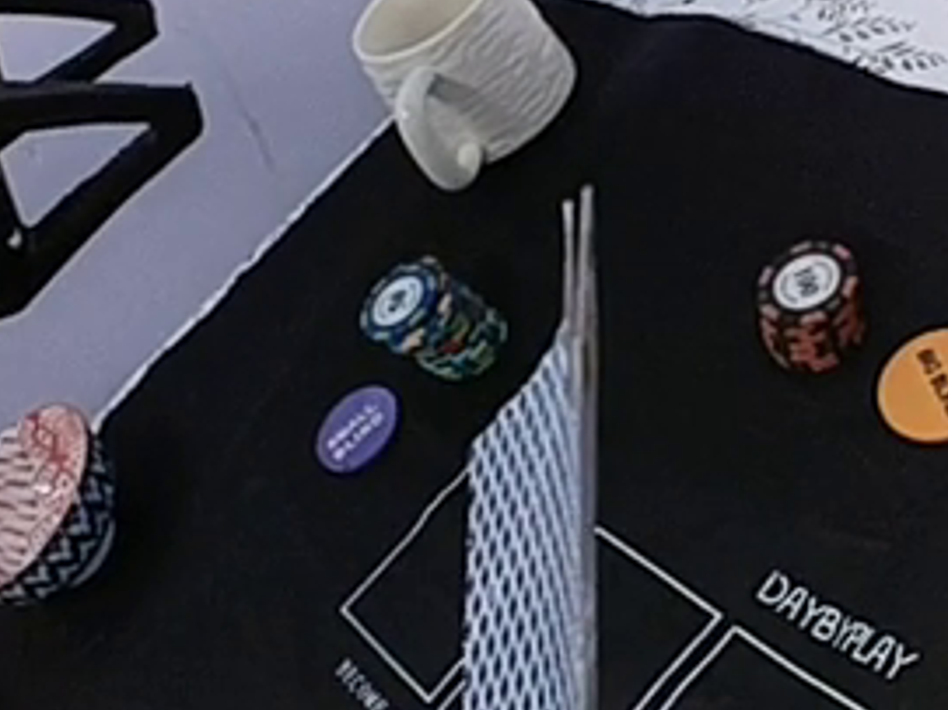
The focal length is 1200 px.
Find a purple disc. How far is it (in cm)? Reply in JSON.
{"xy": [355, 435], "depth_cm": 55.6}
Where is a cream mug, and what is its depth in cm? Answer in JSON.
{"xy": [456, 50], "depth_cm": 59.3}
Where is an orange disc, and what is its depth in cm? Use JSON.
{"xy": [939, 393], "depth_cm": 42.0}
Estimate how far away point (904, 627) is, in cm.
37.1
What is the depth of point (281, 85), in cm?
75.0
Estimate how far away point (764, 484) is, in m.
0.43
